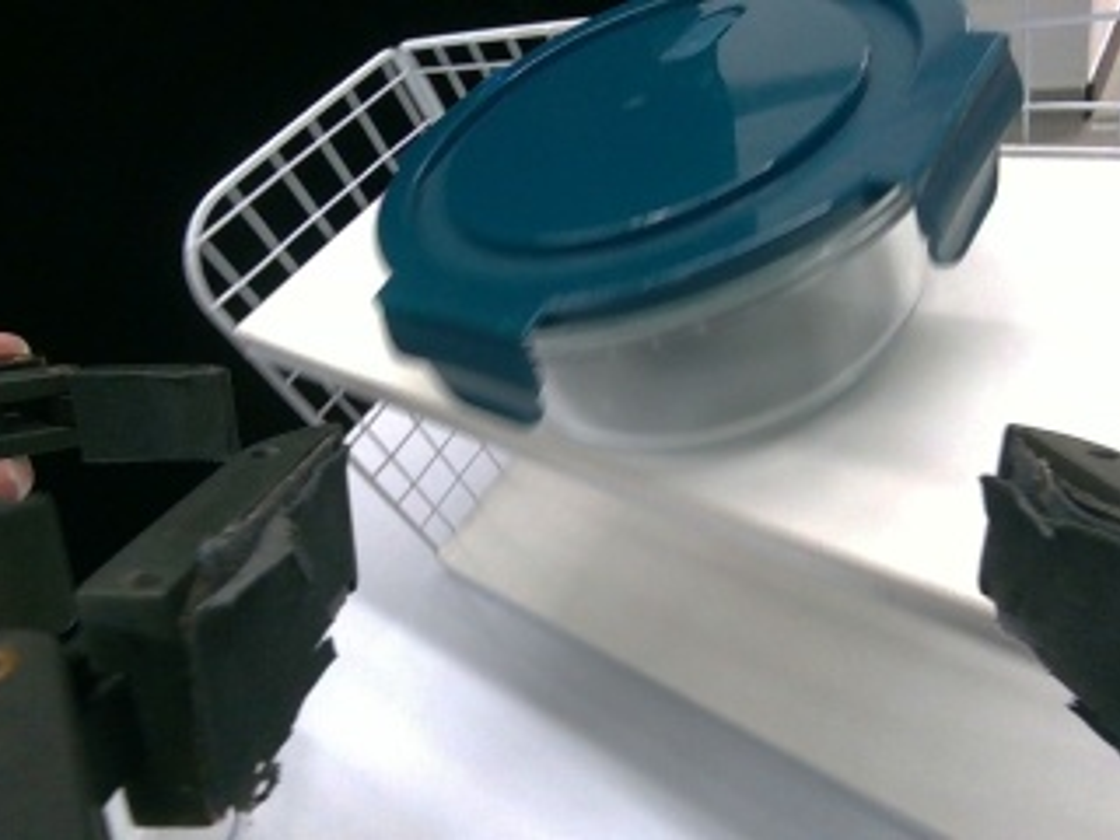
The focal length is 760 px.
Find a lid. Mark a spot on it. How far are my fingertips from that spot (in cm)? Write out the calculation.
Where the fingertips would meet: at (660, 463), depth ≈ 11.2 cm
Lid: at (698, 134), depth ≈ 17.3 cm
Forward = object depth - fingertip depth = 17.3 - 11.2 = 6.1 cm
Right of the fingertips ≈ 1.3 cm
Down from the fingertips ≈ -7.1 cm
Straight-line distance = √(forward² + right² + down²) = √(6.1² + 1.3² + (-7.1)²) = 9.5 cm
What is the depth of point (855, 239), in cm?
14.3
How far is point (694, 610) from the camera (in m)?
0.378
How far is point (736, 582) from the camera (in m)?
0.380
